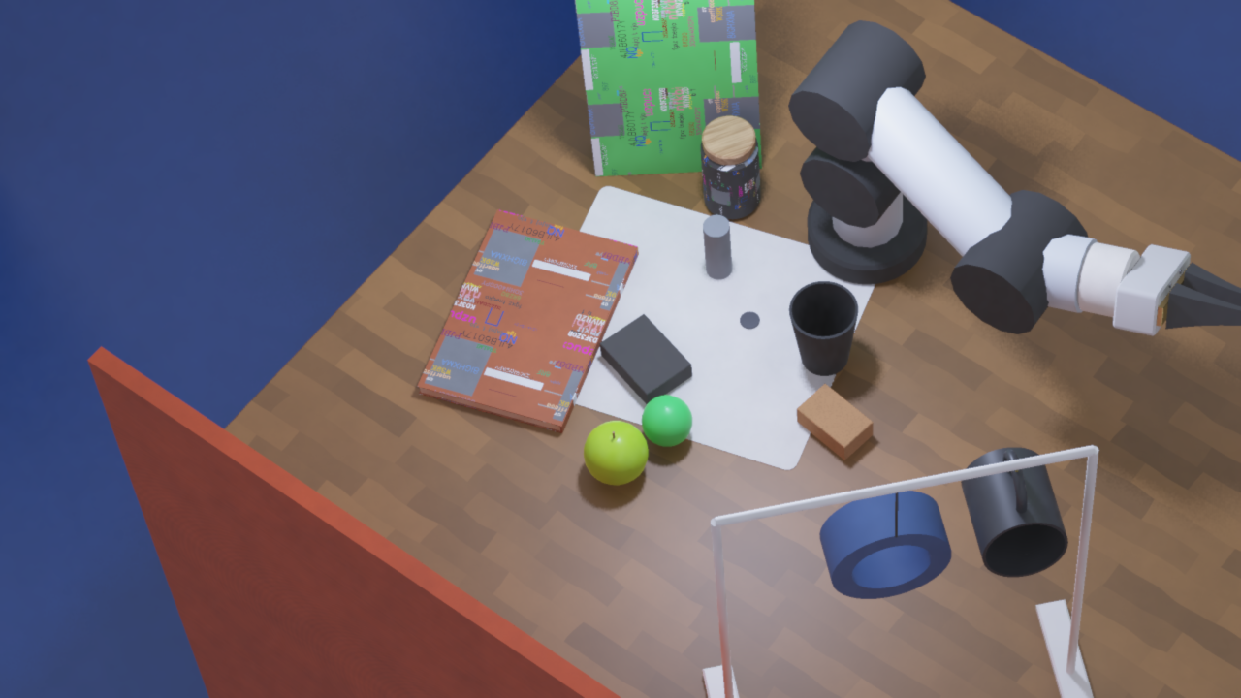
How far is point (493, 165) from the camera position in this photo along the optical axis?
3808 millimetres

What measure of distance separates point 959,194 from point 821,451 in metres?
0.330

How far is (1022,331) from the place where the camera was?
343.0cm

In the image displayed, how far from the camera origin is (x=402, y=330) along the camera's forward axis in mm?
3697

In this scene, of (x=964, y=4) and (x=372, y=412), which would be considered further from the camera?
(x=964, y=4)

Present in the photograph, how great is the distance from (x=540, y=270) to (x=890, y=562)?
0.667 metres

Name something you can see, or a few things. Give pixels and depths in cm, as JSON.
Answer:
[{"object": "box", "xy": [646, 359], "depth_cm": 362.6}]

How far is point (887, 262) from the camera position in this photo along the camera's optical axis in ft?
12.013

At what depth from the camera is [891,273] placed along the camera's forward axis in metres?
3.676

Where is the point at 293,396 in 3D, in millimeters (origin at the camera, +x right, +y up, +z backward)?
(-351, -50, -3660)

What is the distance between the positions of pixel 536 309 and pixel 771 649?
47.7 centimetres

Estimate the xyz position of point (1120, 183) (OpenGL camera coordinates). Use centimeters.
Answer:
(54.8, 18.1, -374.1)

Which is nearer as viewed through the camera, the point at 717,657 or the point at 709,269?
the point at 717,657

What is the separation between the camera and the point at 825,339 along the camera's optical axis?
3.550m

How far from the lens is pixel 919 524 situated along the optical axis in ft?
10.271

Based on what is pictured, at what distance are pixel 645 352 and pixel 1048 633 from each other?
0.531 metres

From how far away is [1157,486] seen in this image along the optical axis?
3534 mm

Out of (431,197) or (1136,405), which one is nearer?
(1136,405)
